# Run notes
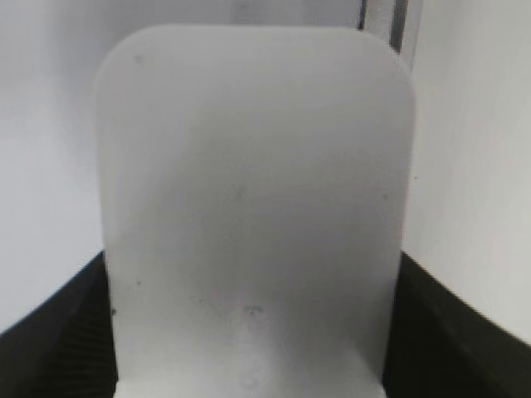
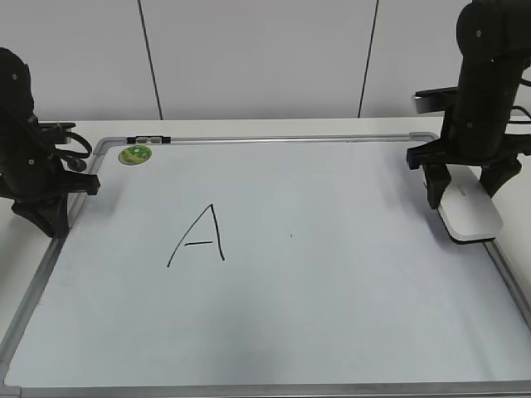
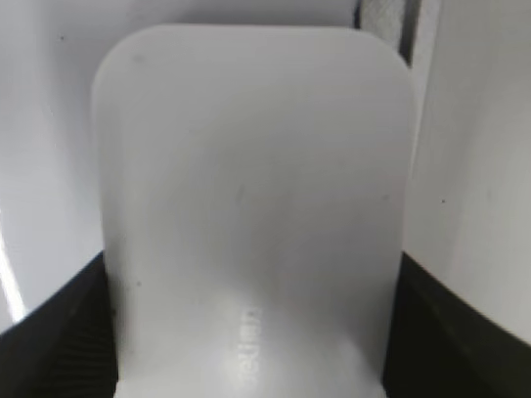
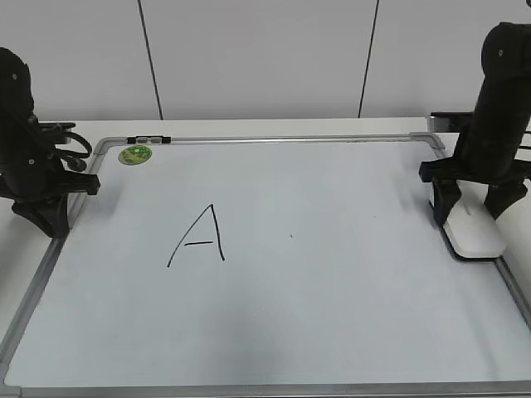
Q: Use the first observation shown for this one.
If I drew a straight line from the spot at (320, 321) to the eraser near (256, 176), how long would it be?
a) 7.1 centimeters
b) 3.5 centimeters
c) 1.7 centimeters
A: b) 3.5 centimeters
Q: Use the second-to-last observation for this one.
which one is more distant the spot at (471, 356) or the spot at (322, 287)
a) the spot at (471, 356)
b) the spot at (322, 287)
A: b) the spot at (322, 287)
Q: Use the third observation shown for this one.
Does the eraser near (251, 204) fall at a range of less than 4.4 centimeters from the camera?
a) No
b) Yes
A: a) No
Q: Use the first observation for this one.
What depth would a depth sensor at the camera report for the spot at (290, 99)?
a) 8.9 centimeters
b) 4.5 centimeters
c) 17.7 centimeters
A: a) 8.9 centimeters
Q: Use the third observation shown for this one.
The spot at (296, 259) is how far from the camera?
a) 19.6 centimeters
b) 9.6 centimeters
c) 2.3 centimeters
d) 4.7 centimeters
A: b) 9.6 centimeters
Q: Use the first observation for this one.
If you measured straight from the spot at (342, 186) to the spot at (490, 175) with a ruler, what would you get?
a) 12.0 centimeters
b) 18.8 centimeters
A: a) 12.0 centimeters
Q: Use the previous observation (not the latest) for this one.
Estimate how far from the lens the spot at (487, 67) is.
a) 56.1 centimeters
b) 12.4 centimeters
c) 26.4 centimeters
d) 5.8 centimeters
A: b) 12.4 centimeters
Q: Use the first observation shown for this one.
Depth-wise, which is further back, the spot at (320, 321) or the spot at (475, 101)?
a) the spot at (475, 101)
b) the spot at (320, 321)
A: a) the spot at (475, 101)
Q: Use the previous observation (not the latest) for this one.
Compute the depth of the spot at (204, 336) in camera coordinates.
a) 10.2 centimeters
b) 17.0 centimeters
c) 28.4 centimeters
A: a) 10.2 centimeters
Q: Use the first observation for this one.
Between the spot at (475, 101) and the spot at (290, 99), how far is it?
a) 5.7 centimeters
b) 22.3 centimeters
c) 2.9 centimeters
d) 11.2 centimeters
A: d) 11.2 centimeters
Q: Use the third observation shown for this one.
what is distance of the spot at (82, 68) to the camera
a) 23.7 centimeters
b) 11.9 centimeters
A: b) 11.9 centimeters
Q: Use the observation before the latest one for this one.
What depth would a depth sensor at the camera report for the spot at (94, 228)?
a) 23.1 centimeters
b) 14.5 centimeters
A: b) 14.5 centimeters
